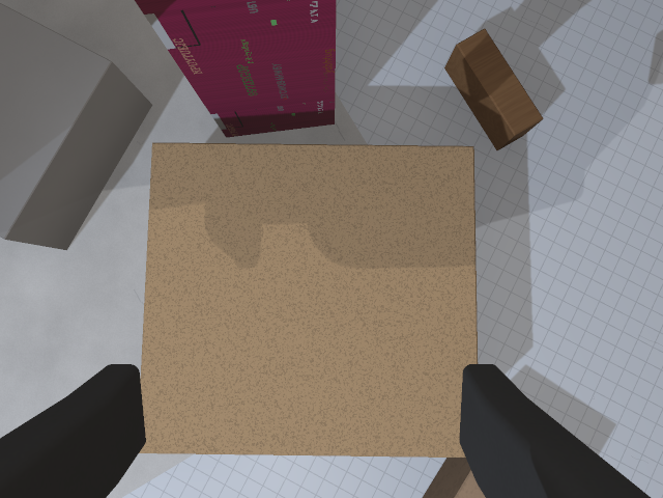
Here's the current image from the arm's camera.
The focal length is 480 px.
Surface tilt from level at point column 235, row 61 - 90°
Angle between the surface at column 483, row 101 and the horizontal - 90°
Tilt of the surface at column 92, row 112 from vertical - 0°
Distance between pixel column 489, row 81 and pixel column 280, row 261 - 16.1 cm
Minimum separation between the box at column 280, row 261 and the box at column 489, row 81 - 3.4 cm
